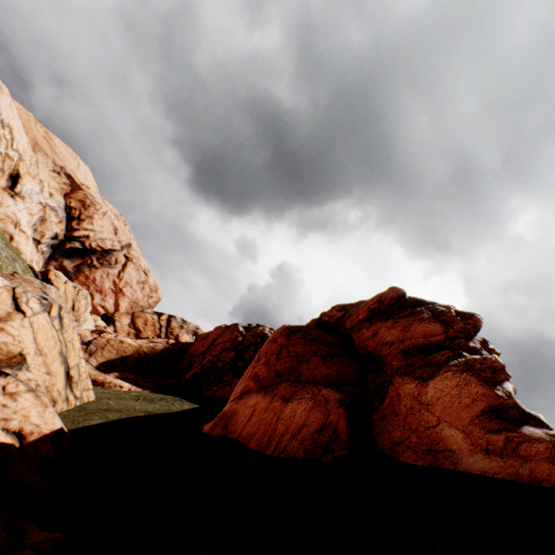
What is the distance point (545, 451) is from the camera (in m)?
5.63

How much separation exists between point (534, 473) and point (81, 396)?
20998 millimetres

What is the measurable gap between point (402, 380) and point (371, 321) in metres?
4.29

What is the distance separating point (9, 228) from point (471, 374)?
51295 millimetres

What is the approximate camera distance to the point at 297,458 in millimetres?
9547

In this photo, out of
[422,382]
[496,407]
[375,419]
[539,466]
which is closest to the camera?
[539,466]

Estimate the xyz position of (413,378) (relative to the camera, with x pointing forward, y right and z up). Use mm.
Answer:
(8398, 4107, -3058)

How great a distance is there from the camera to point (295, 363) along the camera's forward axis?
12.5 metres

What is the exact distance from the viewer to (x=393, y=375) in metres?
10.4

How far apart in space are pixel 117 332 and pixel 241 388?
154 ft

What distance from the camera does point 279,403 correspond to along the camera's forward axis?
35.2 feet

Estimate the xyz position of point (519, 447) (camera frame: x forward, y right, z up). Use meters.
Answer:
(5.93, 5.18, -3.64)

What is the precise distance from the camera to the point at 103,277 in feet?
175

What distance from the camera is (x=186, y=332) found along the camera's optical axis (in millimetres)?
61875

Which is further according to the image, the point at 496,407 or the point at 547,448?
the point at 496,407

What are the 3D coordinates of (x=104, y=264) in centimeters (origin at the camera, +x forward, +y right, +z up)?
(5356, -3339, 243)

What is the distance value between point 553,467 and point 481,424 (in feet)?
4.33

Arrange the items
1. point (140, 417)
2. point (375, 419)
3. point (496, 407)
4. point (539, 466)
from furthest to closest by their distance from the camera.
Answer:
point (140, 417)
point (375, 419)
point (496, 407)
point (539, 466)

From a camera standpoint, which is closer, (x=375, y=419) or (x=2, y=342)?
(x=375, y=419)

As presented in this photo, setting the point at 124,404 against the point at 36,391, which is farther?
the point at 124,404

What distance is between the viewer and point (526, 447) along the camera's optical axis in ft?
19.2

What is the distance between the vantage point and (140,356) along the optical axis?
30.3m

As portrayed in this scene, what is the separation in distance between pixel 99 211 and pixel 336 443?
55.9 meters
